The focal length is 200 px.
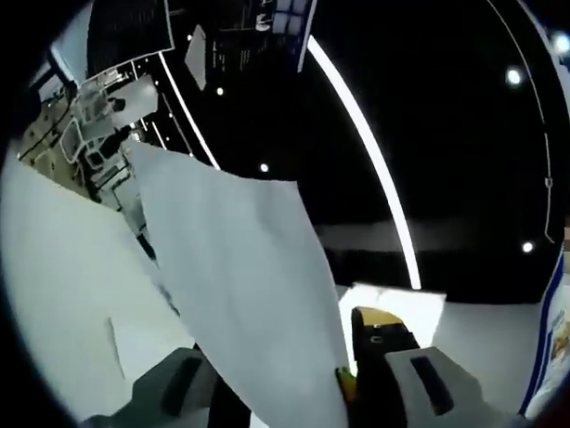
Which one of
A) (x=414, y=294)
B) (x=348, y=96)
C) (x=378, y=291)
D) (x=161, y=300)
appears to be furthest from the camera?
(x=378, y=291)

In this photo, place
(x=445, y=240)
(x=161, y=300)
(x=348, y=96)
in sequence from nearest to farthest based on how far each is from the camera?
(x=161, y=300), (x=348, y=96), (x=445, y=240)

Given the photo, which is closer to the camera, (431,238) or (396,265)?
(431,238)

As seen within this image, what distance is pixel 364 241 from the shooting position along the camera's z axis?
262.6 centimetres

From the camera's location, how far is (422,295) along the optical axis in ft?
7.152

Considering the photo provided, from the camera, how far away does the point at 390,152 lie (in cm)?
166.5

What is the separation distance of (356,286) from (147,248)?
327.1cm

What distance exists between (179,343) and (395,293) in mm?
3105

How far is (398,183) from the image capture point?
177.1cm

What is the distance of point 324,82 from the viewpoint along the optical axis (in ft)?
5.601

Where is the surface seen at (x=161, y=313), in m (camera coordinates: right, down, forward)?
(-0.410, 0.315, 0.475)

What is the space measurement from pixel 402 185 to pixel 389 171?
11.33 inches

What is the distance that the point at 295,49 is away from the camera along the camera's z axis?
19.59 inches

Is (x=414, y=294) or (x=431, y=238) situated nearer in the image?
(x=431, y=238)

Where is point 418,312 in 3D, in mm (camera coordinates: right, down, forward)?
(1845, 1392, 2003)

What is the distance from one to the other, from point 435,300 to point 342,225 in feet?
6.114

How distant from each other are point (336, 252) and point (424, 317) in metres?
1.841

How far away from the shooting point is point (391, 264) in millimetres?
2476

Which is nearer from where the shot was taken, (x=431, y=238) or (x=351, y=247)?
(x=431, y=238)

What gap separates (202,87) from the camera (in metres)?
2.603

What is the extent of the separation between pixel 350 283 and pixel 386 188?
2356 mm

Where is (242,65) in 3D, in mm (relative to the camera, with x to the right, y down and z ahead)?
(-144, -466, 472)

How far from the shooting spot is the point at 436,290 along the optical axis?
79.52 inches
